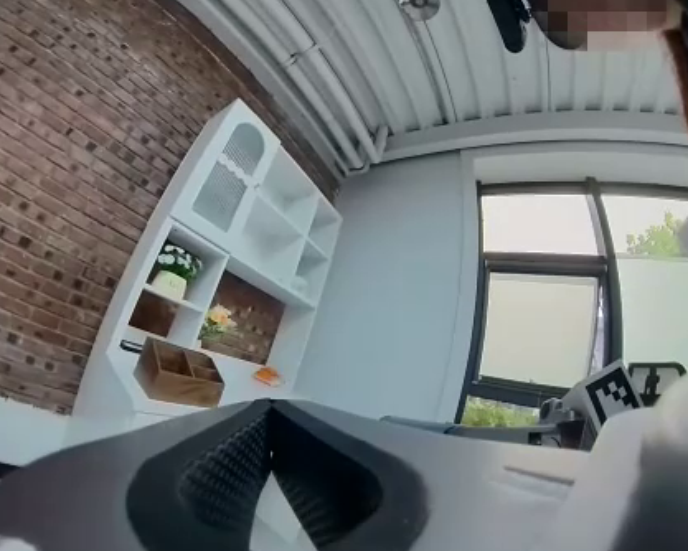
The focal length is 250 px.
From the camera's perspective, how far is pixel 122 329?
0.569 meters

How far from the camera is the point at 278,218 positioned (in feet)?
4.055

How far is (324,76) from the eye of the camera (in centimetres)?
133.0

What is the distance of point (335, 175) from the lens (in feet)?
7.621

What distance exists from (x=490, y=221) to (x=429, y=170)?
61.8 centimetres

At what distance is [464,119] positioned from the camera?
74.09 inches

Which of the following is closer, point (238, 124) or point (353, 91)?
point (238, 124)

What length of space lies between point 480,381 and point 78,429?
6.637ft

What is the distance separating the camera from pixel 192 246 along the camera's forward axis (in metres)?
0.882

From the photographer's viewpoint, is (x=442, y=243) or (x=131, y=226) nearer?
(x=131, y=226)

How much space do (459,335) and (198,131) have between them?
5.967ft

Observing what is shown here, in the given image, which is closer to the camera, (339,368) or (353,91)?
(339,368)

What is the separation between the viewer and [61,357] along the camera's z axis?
21.03 inches

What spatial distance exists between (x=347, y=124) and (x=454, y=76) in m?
0.910

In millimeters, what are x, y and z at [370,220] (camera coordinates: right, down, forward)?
(218, -440, 2027)

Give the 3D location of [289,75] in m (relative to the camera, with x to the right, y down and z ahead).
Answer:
(-0.269, -1.290, 1.330)

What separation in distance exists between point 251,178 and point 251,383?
980mm

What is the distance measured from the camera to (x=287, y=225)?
4.195 feet

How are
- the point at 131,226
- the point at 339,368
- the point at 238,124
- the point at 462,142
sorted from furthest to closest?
the point at 462,142
the point at 339,368
the point at 238,124
the point at 131,226

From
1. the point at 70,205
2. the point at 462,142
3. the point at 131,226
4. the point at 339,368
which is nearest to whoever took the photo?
the point at 70,205

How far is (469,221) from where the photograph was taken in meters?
1.683

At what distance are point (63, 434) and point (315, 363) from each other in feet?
4.840

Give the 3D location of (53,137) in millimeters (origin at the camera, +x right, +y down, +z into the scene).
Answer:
(-1045, -563, 457)
